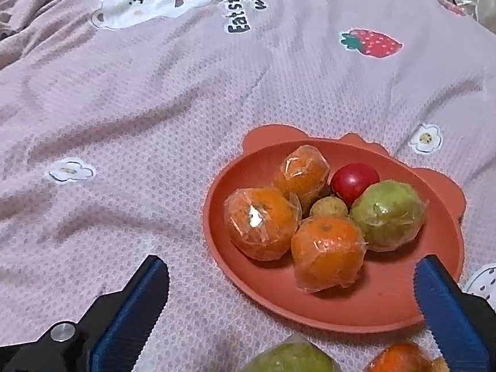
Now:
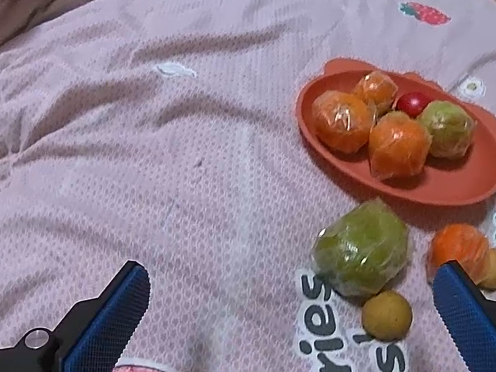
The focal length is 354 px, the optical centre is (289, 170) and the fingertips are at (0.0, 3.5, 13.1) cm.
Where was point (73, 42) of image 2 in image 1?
out of view
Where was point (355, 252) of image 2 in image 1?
out of view
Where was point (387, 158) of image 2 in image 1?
[311, 276]
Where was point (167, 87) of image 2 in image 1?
[61, 196]
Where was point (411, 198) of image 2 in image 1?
[339, 328]
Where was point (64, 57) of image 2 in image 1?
out of view
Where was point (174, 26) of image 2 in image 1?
[75, 103]
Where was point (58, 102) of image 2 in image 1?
out of view
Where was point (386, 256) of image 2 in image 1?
out of view
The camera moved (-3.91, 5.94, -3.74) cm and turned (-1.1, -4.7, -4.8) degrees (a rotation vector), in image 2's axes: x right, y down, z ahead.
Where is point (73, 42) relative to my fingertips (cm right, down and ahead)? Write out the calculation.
Same point in image 1: out of view, so can't triangulate
Depth by eye ≈ 25.4 cm
Right of the camera ≈ -19.0 cm
Down from the camera ≈ -11.2 cm
Offset = (right, down, depth) − fingertips = (-19.0, -11.2, 25.4) − (0.0, 3.5, 13.1) = (-19.0, -14.7, 12.3) cm
Between the fingers? no
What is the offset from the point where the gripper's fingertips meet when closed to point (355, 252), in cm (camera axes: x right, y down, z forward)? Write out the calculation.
Same point in image 1: out of view, so can't triangulate
Depth by eye ≈ 16.3 cm
Right of the camera ≈ 3.2 cm
Down from the camera ≈ 3.9 cm
Offset = (right, down, depth) − fingertips = (3.2, 3.9, 16.3) − (0.0, 3.5, 13.1) = (3.2, 0.4, 3.2) cm
Between the fingers? no
